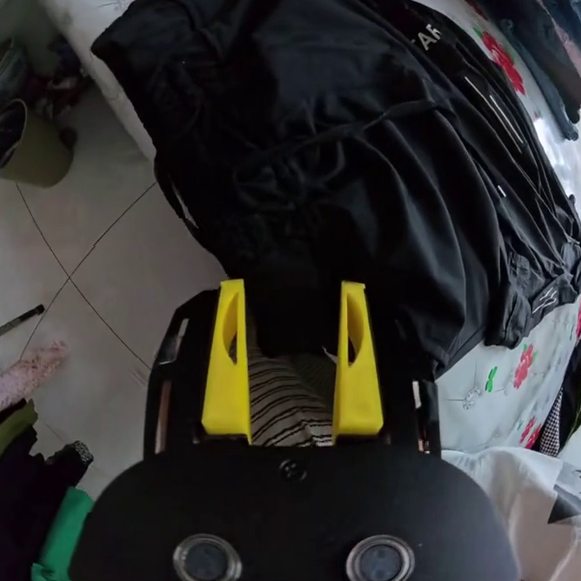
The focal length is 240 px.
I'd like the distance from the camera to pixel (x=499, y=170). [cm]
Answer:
Seen from the camera, pixel (x=499, y=170) lies at a depth of 21.7 centimetres.
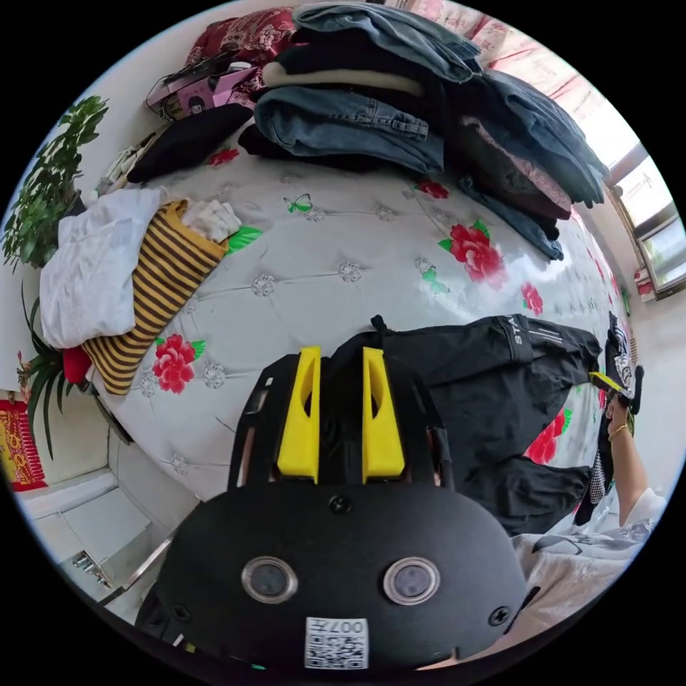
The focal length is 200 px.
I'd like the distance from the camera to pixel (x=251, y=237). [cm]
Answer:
Seen from the camera, pixel (x=251, y=237) lies at a depth of 28.3 centimetres.
